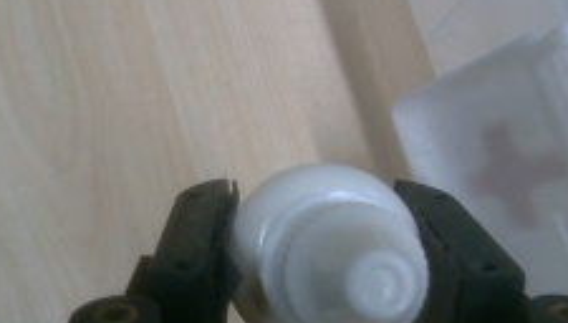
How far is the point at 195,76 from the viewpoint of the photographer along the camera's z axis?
21.6 centimetres

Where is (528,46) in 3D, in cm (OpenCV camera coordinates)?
(5.8, -2.7, 13.5)

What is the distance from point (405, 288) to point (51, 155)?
0.174 meters

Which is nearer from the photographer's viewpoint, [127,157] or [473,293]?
[473,293]

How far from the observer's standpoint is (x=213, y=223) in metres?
0.090

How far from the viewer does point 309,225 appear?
0.260 ft

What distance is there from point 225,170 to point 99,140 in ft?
0.165

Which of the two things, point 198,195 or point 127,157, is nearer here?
point 198,195

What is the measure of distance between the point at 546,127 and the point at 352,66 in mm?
95

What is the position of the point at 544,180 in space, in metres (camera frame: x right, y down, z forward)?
(0.068, 0.005, 0.147)

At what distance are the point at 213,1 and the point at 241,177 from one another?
0.235 feet

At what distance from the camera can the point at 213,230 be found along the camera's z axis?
88 mm

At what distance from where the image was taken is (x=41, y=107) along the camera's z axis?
0.688ft

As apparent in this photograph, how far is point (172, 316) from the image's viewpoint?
0.074 meters

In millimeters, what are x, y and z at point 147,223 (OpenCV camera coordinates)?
(-53, 24, 208)

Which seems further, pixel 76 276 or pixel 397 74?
pixel 397 74

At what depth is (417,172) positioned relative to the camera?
0.167 m

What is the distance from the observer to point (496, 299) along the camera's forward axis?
7.4cm

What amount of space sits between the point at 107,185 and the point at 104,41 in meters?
0.057

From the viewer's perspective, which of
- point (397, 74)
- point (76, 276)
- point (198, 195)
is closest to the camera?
point (198, 195)

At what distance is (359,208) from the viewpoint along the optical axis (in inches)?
3.13

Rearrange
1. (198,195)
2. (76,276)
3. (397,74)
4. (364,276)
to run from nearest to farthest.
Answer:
(364,276) → (198,195) → (76,276) → (397,74)

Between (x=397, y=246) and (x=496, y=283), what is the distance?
15mm
